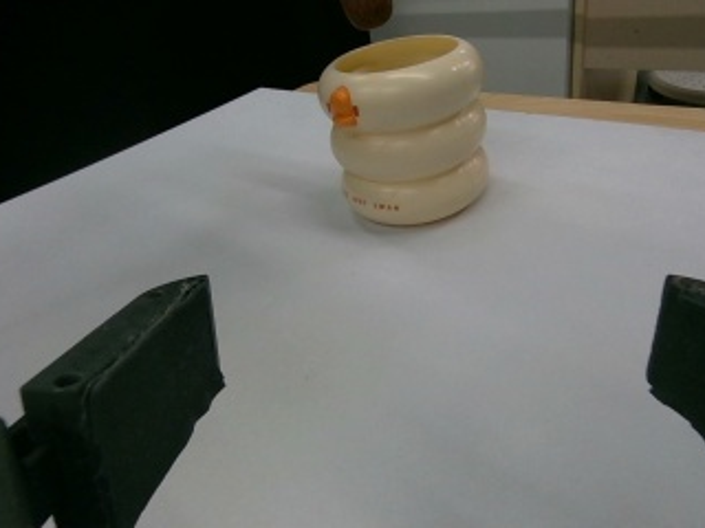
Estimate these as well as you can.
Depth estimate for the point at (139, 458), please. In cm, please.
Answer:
Approximately 7.1 centimeters.
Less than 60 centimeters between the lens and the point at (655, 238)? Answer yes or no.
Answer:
Yes
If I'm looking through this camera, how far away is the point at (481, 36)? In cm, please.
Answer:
Around 147.1 centimeters.
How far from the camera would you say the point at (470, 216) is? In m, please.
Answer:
Depth: 0.309 meters.
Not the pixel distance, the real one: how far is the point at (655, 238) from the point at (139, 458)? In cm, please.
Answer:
roughly 27.2 centimeters
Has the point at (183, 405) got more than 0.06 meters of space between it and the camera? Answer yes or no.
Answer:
Yes
